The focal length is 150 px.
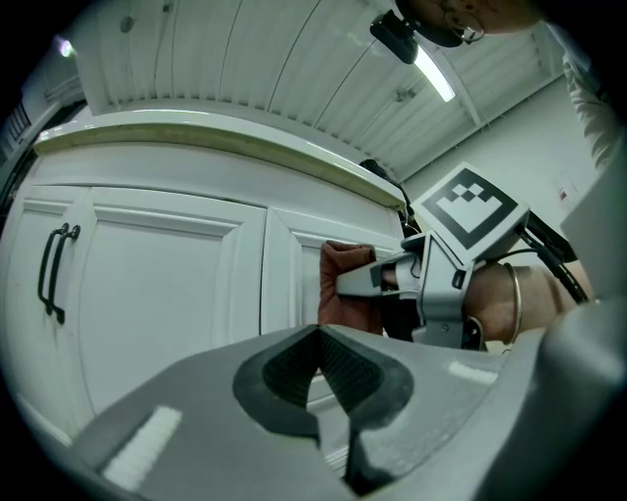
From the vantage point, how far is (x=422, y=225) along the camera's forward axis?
1.675 m

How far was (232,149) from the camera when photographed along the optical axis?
7.55 inches

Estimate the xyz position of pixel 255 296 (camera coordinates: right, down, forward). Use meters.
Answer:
(-0.068, 0.052, 0.158)

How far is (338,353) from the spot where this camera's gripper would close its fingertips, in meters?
0.032

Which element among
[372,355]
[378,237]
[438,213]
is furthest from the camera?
[378,237]

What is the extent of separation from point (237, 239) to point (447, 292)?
20.5cm

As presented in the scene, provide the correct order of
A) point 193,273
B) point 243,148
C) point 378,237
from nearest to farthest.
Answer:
1. point 193,273
2. point 243,148
3. point 378,237

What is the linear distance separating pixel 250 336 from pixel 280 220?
14.8cm

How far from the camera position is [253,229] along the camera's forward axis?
18.0 cm

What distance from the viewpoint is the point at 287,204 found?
21.8 cm

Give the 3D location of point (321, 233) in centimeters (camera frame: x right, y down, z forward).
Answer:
(1.1, -2.7, 22.1)

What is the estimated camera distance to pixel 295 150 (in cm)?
21.4

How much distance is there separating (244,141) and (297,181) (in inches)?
4.28

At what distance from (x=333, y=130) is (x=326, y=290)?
262.1cm

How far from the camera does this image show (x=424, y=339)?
8.9cm

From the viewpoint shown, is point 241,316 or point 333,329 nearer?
point 333,329

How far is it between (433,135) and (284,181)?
3.117 metres

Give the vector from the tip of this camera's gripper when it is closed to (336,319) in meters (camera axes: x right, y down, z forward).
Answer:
(0.017, 0.027, 0.051)

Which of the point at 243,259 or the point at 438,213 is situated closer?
the point at 438,213

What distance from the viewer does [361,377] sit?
0.199ft

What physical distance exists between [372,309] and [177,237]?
24.3cm

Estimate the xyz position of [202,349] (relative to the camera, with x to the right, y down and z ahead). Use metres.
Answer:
(-0.119, 0.105, 0.116)

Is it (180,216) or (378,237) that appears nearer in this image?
(180,216)

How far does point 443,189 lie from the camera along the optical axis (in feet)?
0.285

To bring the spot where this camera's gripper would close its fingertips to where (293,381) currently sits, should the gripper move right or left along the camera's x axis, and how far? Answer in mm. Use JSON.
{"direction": "left", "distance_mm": 21}

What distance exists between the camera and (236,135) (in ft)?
0.570

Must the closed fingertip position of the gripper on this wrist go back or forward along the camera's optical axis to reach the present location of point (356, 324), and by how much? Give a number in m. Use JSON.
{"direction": "forward", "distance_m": 0.045}
